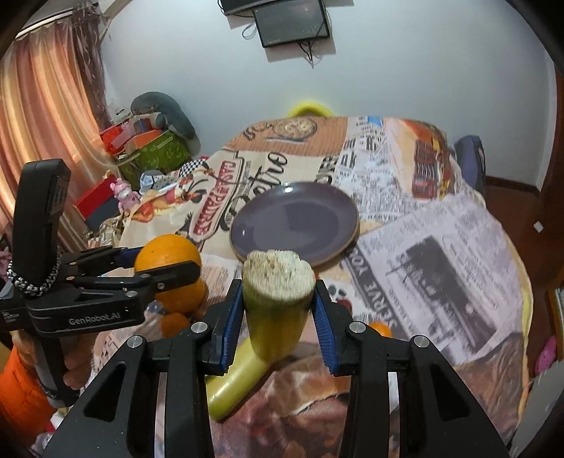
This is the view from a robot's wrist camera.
* **the plate at [294, 224] depth (from camera):** 33.2 cm
* **pixel [331, 193] range from camera:** 34.7 cm
* **pixel [438, 251] z-depth:** 23.6 cm
* **camera depth of pixel [92, 283]:** 10.0 cm
